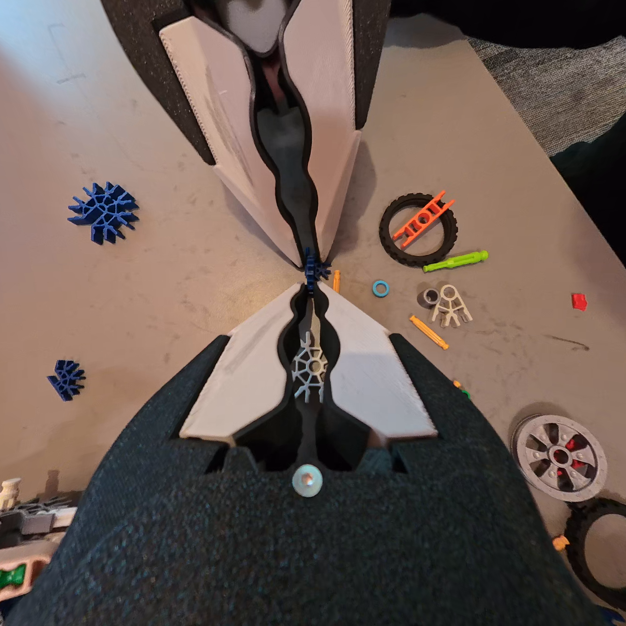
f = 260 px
The tan table at (189, 291) is how far from the camera?
Answer: Around 6.0 inches.
How distant is the lime rod at (455, 260) from the small dark blue connector at (315, 269)?
Answer: Around 3.2 inches.
Looking at this photo, what's the depth of the grey wheel hub at (560, 457)?
Answer: Around 5.3 inches.
what is distance of the small dark blue connector at (315, 269) to the camera
Answer: Around 5.9 inches.
Depth estimate for the spot at (15, 515), please.
Answer: Around 4.3 inches.
Which is at a greater distance from the camera, the spot at (329, 305) or the lime rod at (455, 260)?
Answer: The lime rod at (455, 260).
Next, the distance between the grey wheel hub at (560, 457) and the spot at (228, 100).
Answer: Around 8.8 inches.
Which is closer to the camera if you compare the spot at (147, 435) and the pale grey snowflake connector at (310, 367)?
Answer: The spot at (147, 435).
